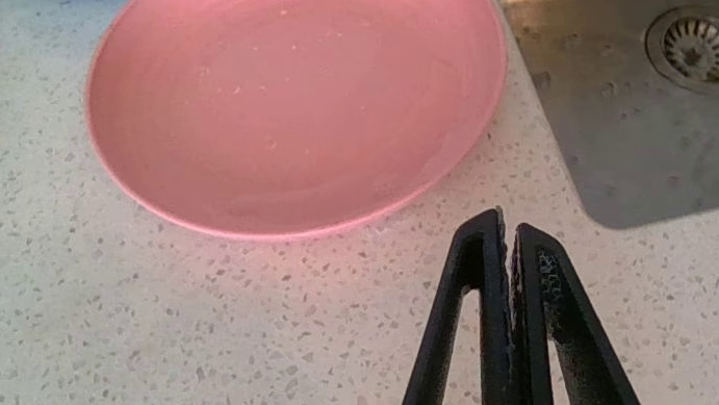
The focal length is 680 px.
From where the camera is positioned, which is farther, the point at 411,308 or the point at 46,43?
the point at 46,43

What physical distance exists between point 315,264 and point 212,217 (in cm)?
5.2

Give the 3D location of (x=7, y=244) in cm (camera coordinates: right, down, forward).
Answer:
(-16.7, 2.1, 34.4)

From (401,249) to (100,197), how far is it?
6.10 inches

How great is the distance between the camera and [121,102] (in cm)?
36.2

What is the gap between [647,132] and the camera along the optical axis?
56.9 cm

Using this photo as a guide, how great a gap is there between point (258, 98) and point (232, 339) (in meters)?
0.139

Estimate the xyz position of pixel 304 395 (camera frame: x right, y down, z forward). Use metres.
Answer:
(-0.022, 0.080, 0.277)

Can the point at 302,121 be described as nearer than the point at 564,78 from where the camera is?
Yes

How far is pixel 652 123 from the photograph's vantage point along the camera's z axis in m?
0.574

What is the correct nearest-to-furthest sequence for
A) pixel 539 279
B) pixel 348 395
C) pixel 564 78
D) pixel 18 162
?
pixel 539 279, pixel 348 395, pixel 18 162, pixel 564 78

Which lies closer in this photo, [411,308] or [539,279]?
[539,279]

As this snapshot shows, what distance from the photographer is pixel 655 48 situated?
2.047ft

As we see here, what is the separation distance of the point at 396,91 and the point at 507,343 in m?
0.273

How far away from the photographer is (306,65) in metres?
0.385

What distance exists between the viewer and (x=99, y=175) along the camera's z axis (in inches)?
14.23

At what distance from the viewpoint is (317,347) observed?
0.946ft

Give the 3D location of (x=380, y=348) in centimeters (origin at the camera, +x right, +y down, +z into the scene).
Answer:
(1.0, 6.2, 28.4)

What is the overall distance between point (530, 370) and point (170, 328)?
0.238m

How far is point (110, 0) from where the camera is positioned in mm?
440

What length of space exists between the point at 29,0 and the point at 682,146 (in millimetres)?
493

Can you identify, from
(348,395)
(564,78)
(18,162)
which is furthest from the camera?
(564,78)

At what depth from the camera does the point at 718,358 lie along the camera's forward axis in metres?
0.256
